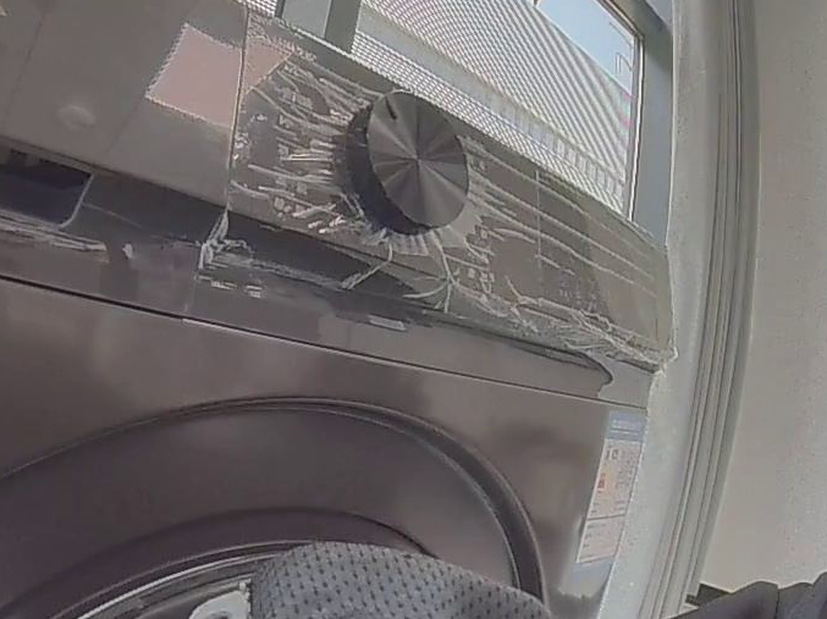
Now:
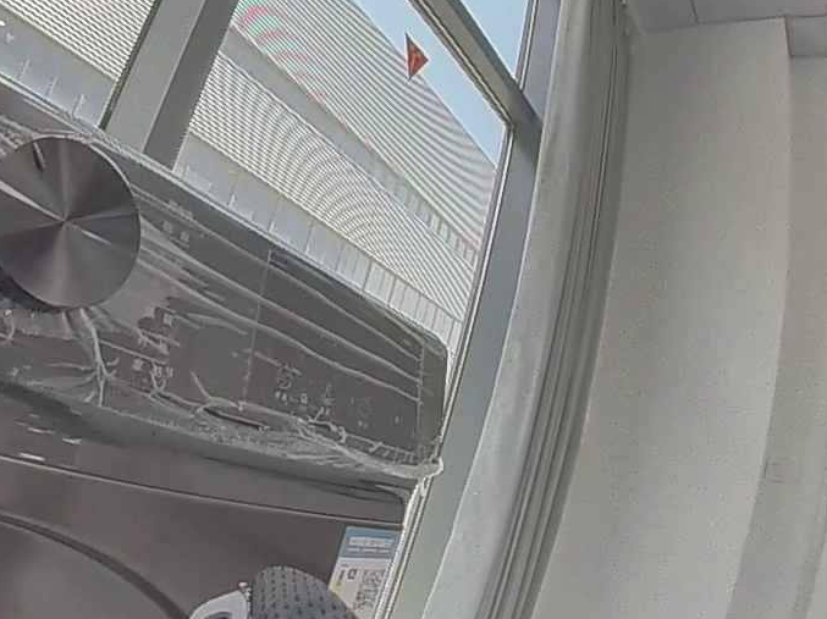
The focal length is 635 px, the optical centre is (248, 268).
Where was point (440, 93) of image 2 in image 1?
[558, 20]
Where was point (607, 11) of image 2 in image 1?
out of view
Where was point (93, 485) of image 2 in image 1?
[444, 381]
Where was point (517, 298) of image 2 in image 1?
[671, 211]
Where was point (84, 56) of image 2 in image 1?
hidden
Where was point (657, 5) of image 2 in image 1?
out of view
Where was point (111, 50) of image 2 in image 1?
hidden
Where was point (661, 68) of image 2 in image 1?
out of view
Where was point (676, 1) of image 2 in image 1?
out of view
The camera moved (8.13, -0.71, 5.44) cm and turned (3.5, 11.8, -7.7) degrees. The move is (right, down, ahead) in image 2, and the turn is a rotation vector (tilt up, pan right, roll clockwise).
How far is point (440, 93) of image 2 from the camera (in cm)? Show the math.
In image 1: (558, 20)
Lens distortion: too large to triangulate
Depth by eye ≈ 189.0 cm
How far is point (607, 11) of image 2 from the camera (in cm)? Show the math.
In image 1: out of view, so can't triangulate
Depth by eye ≈ 230.8 cm
